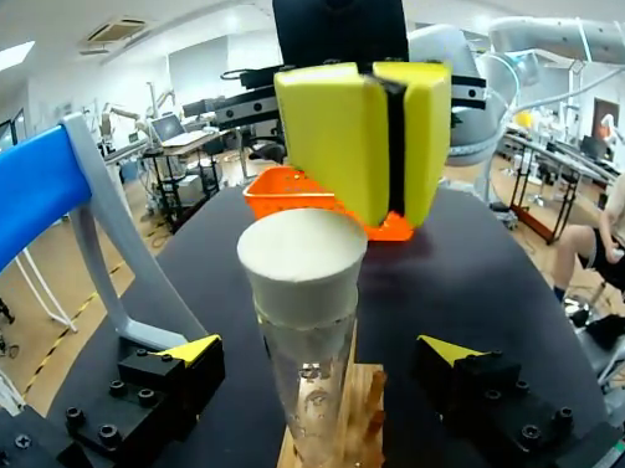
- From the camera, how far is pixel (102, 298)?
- About 0.232 meters.
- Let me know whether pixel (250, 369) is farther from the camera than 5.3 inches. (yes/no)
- Yes
